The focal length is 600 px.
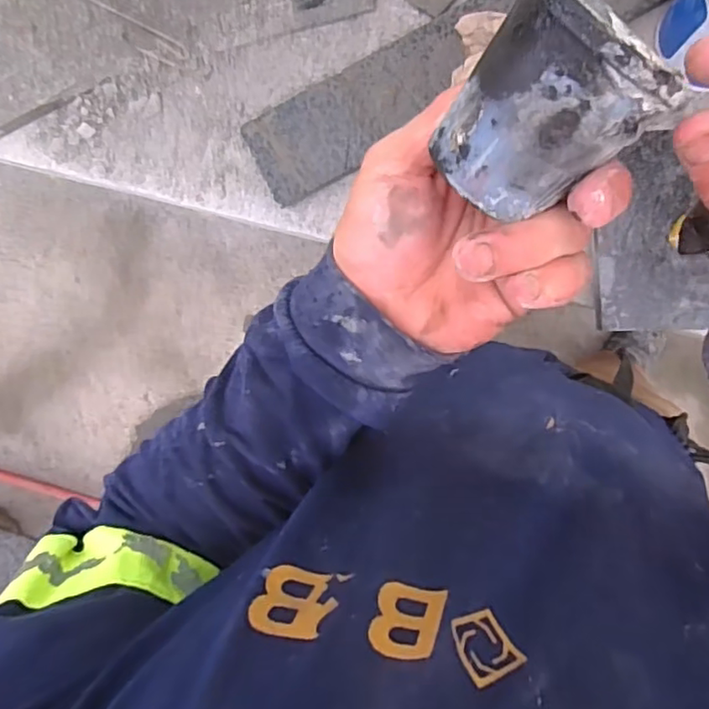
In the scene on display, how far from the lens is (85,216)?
1397 mm

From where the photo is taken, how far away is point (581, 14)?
0.147m

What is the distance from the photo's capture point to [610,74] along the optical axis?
153mm

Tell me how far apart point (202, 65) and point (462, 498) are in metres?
0.532

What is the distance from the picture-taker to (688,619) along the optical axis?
242mm

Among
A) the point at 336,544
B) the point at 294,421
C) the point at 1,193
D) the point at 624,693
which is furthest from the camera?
the point at 1,193

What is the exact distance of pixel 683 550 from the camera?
0.278 metres

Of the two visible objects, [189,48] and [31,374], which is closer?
[189,48]

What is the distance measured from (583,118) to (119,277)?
140.7 centimetres

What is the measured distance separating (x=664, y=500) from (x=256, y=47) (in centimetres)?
55.1

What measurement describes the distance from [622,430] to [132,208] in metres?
1.288

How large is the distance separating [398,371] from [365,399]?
0.82 inches

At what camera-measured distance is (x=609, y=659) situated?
0.723 ft

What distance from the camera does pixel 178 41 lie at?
0.593 m

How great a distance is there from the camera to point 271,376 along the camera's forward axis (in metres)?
0.286

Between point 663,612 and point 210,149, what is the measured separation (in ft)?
1.827

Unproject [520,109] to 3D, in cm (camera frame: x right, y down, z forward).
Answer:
(5.0, -7.4, 16.9)

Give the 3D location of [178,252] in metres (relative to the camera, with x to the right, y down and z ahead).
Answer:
(-0.407, -0.248, 1.414)

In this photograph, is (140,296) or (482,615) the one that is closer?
(482,615)

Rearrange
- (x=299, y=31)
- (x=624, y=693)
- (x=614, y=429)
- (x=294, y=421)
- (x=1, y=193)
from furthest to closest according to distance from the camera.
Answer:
1. (x=1, y=193)
2. (x=299, y=31)
3. (x=614, y=429)
4. (x=294, y=421)
5. (x=624, y=693)

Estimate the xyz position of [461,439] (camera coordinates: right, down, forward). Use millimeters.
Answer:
(58, 42, 322)

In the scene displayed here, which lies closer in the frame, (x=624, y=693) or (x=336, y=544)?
(x=624, y=693)

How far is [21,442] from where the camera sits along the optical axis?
4.868 feet
